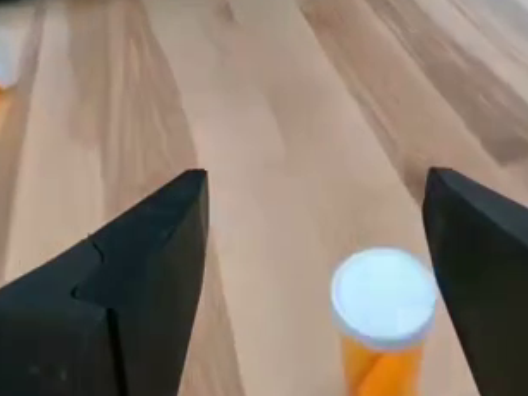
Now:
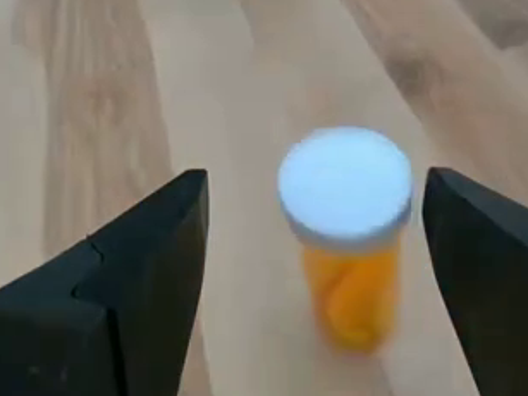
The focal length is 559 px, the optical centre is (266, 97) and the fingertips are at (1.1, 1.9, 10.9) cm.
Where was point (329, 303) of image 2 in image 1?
[361, 389]
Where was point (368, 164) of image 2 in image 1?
[399, 278]
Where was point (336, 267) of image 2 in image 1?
[368, 357]
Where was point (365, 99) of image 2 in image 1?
[384, 205]
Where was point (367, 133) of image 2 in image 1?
[399, 252]
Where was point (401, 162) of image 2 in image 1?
[425, 278]
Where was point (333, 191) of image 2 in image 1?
[373, 298]
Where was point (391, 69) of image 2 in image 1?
[406, 180]
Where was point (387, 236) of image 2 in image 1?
[414, 338]
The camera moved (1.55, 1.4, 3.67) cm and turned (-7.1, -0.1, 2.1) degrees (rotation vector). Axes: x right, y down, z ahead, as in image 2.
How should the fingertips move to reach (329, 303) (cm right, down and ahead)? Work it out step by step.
In image 1: (361, 389)
Lens distortion: small
Without the rotation = (361, 389) rotated by (7.1, 0.1, -2.1) degrees = (366, 302)
Parallax in x = 366 - 329 = 37 px
Pixels from centre = 366 - 266 = 100 px
Depth = (focal length × move right - pixels from centre × move ahead) / parallax = (559 × 1.55 - 100 × 3.67) / 37 = (866.45 - 367) / 37 = 499.45 / 37 = 13.5 cm
Right of the camera = (x - centre x) × depth / focal length = (329 - 266) × 13.5 / 559 = 1.5 cm
Down from the camera = (y - centre y) × depth / focal length = (303 - 97) × 13.5 / 559 = 5.0 cm
Offset = (right, down, depth) - fingertips = (1.5, 5.0, 13.5) - (1.1, 1.9, 10.9) = (0.4, 3.1, 2.6) cm
Between the fingers? no
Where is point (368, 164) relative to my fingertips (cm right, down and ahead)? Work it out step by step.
In image 1: (399, 278)
Lens distortion: small
Without the rotation = (399, 278) rotated by (7.1, 0.1, -2.1) degrees = (401, 199)
Parallax in y = 199 - 164 = 35 px
Pixels from centre = 199 - 97 = 102 px
Depth = (focal length × move down - pixels from centre × move ahead) / parallax = (559 × 1.4 - 102 × 3.67) / 35 = (782.6 - 374.34) / 35 = 408.26 / 35 = 11.7 cm
Right of the camera = (x - centre x) × depth / focal length = (368 - 266) × 11.7 / 559 = 2.1 cm
Down from the camera = (y - centre y) × depth / focal length = (164 - 97) × 11.7 / 559 = 1.4 cm
Offset = (right, down, depth) - fingertips = (2.1, 1.4, 11.7) - (1.1, 1.9, 10.9) = (1.0, -0.5, 0.8) cm
Between the fingers? maybe
